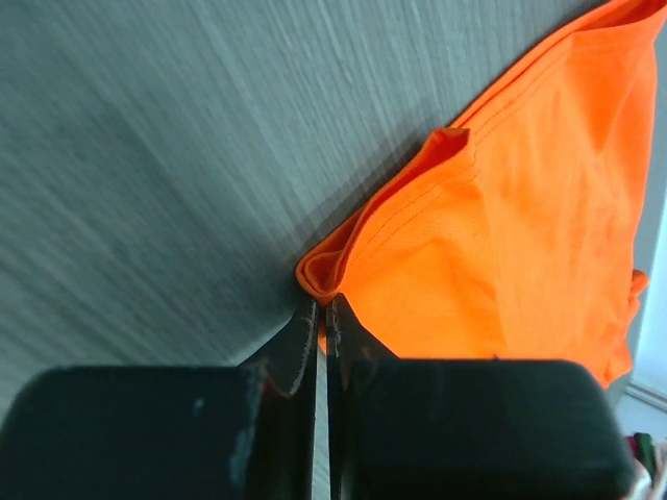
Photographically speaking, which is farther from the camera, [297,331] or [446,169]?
[446,169]

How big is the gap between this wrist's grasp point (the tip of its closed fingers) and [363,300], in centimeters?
2.3

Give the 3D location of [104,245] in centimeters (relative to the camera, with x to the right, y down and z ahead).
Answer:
(-5.7, -0.2, 10.0)

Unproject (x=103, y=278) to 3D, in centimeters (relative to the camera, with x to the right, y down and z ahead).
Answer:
(-5.8, 0.7, 10.2)

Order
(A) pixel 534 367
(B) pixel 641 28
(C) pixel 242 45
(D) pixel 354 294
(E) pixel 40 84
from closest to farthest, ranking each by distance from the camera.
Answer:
(A) pixel 534 367 → (E) pixel 40 84 → (C) pixel 242 45 → (D) pixel 354 294 → (B) pixel 641 28

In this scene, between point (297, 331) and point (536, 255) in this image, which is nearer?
point (297, 331)

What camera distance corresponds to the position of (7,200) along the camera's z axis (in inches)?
3.35

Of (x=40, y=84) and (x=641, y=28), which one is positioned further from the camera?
(x=641, y=28)

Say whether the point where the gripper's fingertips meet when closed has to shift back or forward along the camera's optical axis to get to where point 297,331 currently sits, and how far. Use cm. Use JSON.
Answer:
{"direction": "back", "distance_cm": 4.6}

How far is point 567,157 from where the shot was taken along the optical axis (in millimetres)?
259

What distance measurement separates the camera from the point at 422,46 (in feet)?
0.504

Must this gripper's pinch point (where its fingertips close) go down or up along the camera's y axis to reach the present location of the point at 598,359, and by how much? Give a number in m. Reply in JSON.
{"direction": "down", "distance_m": 0.097}

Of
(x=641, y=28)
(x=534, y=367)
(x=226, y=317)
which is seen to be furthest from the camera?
(x=641, y=28)

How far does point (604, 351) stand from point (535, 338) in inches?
7.74

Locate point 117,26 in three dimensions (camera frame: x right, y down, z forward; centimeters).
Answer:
(-4.8, -5.0, 8.9)

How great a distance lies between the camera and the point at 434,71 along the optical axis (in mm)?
162

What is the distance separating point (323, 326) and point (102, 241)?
74 millimetres

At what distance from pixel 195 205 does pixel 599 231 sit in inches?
13.23

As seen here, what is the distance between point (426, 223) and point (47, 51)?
135 millimetres

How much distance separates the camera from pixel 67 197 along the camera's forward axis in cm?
9.2

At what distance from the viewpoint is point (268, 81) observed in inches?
4.58

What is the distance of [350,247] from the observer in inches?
5.76

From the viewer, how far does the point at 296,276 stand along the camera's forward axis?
0.468 feet

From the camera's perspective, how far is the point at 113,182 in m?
0.097

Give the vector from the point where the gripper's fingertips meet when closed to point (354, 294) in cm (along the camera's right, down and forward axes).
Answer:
(1.1, -0.2, 1.3)
